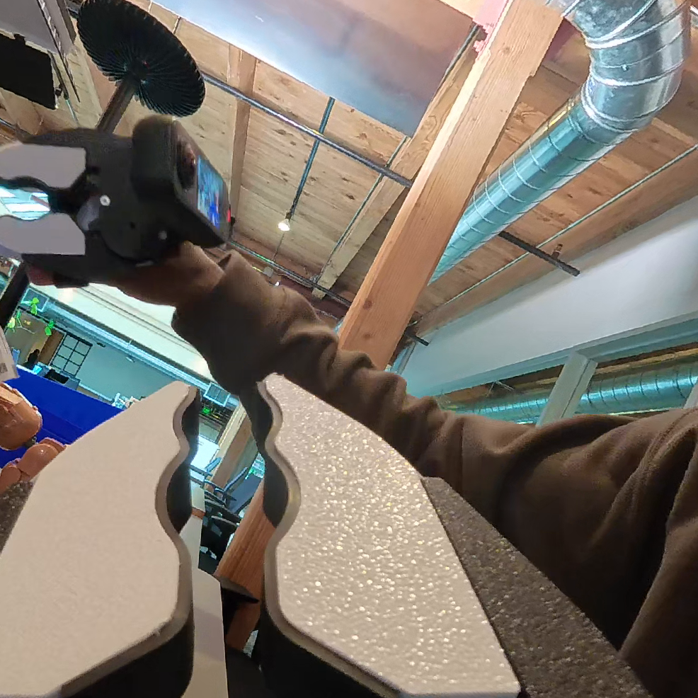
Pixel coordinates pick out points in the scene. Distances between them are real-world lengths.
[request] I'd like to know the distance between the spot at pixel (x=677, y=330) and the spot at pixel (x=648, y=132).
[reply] 1.17 m
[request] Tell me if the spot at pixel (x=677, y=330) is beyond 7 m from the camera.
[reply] no
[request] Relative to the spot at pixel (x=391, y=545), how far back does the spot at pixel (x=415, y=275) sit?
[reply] 1.95 m
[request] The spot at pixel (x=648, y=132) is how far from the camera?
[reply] 3.47 m
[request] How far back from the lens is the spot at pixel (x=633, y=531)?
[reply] 0.38 m
